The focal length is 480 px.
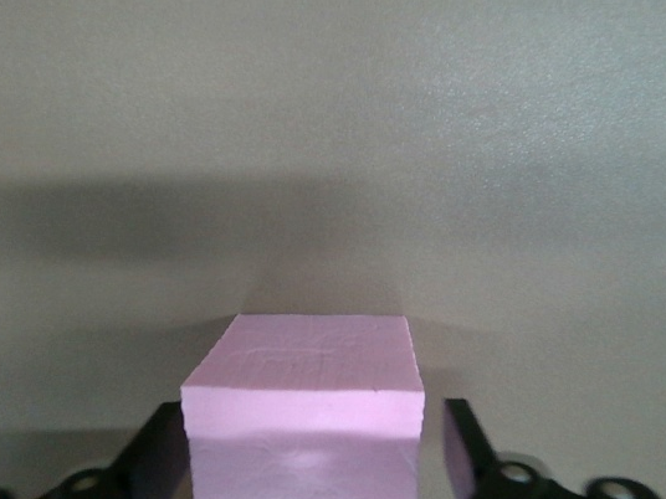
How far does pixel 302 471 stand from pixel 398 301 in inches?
2.87

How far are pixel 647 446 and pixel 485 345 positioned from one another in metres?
0.076

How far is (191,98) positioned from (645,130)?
15.7 centimetres

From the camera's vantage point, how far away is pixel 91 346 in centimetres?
18.5

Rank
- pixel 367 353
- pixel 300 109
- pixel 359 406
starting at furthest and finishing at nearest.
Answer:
1. pixel 300 109
2. pixel 367 353
3. pixel 359 406

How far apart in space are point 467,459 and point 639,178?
0.378ft

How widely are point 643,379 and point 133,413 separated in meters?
0.195

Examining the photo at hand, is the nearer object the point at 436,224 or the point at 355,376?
the point at 355,376

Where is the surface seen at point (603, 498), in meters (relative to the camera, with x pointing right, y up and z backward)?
(0.055, -0.051, -0.096)

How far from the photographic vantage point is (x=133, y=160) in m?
0.171

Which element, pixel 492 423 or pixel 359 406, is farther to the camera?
pixel 492 423

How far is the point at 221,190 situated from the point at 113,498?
101mm

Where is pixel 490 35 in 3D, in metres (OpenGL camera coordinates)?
(0.053, 0.072, -0.157)

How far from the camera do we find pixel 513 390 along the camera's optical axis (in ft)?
0.590

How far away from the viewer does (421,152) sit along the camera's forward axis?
0.166 metres

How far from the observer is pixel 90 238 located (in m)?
0.177

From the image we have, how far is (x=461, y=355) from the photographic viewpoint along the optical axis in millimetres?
178

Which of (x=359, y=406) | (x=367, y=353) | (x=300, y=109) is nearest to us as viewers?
(x=359, y=406)

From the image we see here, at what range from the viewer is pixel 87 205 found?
0.175 metres

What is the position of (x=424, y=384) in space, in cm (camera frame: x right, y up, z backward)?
(3.4, -5.1, -18.1)

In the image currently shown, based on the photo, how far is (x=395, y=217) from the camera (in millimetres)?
170

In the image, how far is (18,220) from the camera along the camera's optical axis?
0.581 feet
